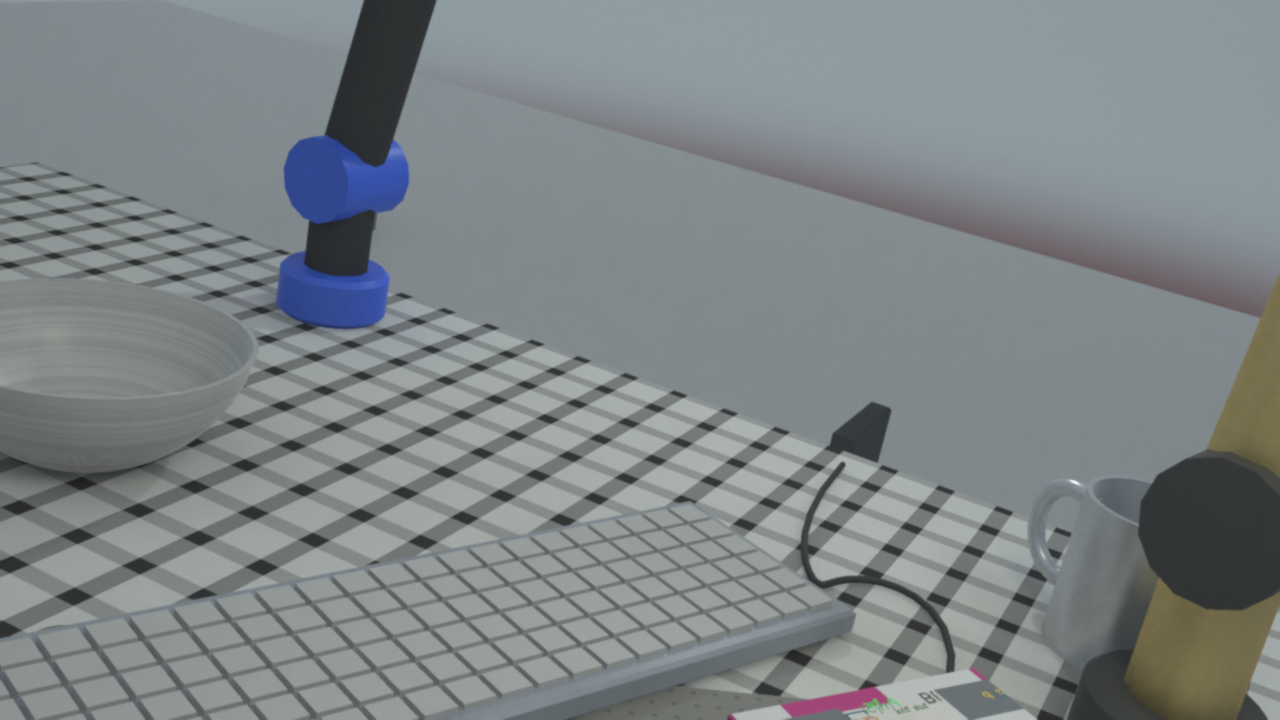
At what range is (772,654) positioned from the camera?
711 millimetres

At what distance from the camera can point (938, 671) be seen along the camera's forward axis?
736mm

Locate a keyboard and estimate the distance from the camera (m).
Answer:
(441, 633), 0.646 m

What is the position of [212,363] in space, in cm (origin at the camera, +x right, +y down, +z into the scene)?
(-24.4, 0.2, 83.5)

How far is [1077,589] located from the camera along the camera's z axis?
764mm

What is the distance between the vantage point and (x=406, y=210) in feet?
13.127

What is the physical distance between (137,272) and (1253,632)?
2.555ft

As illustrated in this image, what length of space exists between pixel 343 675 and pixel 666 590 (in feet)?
0.594

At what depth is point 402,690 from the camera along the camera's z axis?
600 mm

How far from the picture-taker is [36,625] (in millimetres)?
627

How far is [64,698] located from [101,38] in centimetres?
533.3

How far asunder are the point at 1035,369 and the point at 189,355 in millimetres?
3139

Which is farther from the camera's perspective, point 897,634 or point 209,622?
point 897,634

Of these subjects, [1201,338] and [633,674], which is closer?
[633,674]

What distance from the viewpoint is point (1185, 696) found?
65.8 centimetres

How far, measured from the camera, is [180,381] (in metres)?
0.839

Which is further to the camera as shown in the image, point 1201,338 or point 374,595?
point 1201,338

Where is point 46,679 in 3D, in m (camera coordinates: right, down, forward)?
(-0.228, 0.123, 0.562)
